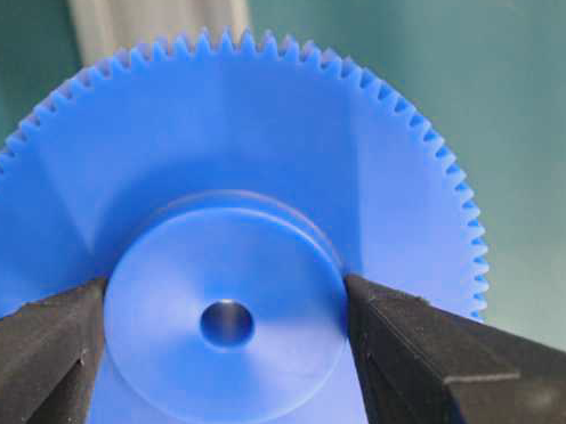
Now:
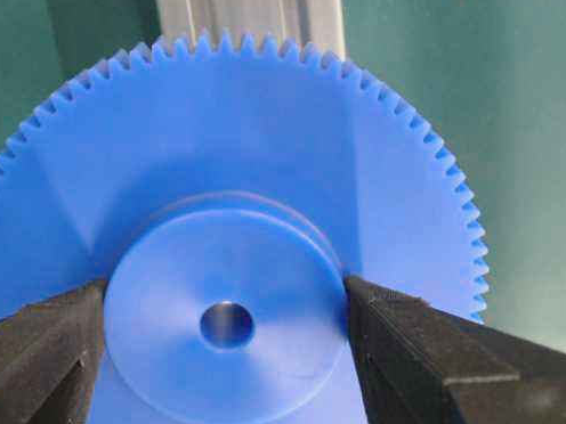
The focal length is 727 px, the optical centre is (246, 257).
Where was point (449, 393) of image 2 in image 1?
on the gripper
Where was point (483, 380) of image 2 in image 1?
on the gripper
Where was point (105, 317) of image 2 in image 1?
moved
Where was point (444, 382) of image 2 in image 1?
on the gripper
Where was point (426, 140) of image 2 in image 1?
moved
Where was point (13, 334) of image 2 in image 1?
on the gripper
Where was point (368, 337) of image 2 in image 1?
on the gripper
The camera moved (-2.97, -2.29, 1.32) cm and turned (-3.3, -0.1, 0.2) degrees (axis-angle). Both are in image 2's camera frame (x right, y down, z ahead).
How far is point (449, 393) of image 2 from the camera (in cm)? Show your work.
In image 1: it moves with the camera, so can't triangulate
Depth by eye ≈ 9.5 cm
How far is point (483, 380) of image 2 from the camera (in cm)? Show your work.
In image 1: it moves with the camera, so can't triangulate
Depth by eye ≈ 9.5 cm
